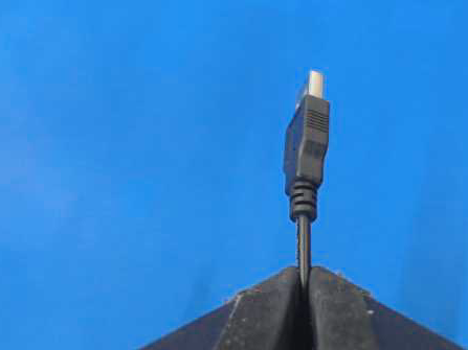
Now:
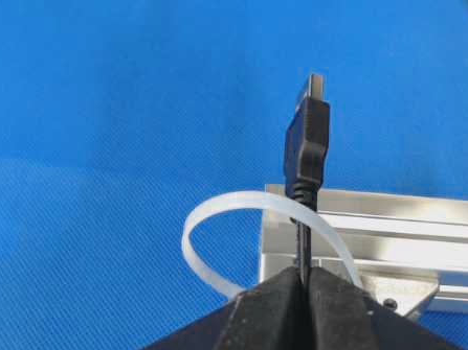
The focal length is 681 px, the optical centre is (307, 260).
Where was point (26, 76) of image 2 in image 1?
out of view
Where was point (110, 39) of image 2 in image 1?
out of view
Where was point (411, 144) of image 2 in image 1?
out of view
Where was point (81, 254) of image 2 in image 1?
out of view
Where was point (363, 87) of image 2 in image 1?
out of view
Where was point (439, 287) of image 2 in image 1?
out of view
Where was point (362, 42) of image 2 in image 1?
out of view
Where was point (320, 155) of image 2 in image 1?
moved
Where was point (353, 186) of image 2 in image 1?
out of view
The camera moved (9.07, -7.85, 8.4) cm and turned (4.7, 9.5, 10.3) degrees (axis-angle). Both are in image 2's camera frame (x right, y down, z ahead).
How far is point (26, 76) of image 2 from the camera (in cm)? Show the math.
Match in image 1: out of view, so can't triangulate
Estimated depth ≈ 27.6 cm
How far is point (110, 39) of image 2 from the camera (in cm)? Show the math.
Match in image 1: out of view, so can't triangulate
Estimated depth ≈ 29.5 cm
